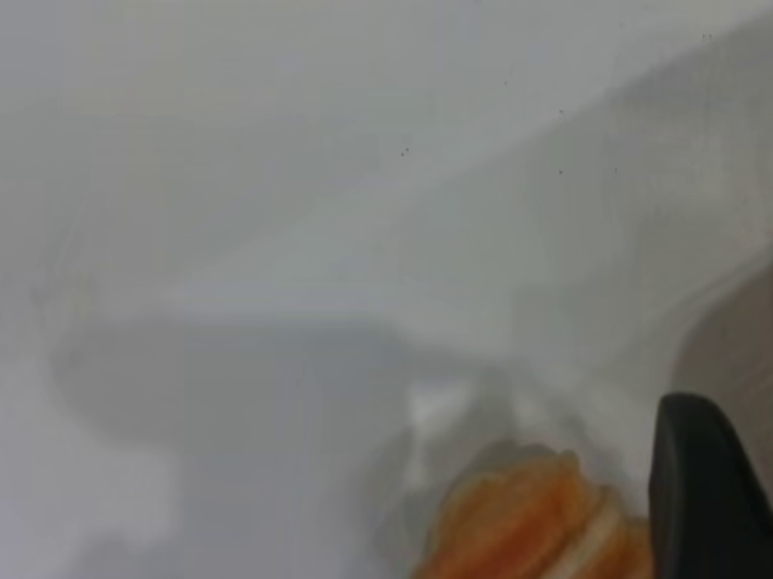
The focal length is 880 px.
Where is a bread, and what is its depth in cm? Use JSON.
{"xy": [524, 528], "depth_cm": 21.8}
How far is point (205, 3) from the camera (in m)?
0.263
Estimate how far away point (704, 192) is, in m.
0.286
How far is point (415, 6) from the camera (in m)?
0.276
